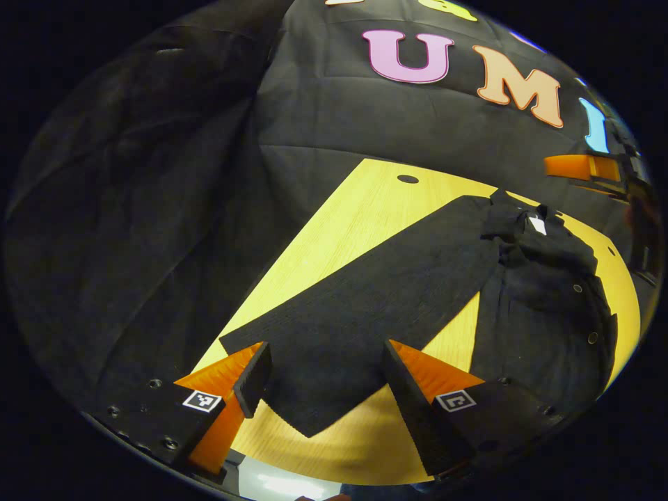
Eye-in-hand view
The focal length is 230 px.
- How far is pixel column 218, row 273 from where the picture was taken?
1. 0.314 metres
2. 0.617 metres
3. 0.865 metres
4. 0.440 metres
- 2
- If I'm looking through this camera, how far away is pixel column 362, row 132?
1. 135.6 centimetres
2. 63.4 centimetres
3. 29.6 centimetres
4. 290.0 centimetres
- 2
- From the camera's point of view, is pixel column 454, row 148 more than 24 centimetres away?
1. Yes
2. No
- 1
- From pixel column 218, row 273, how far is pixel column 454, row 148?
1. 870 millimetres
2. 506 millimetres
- 1
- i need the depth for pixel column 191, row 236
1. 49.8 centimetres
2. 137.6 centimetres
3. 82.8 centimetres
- 1
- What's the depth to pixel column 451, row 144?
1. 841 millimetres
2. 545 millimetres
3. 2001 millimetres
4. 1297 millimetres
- 2
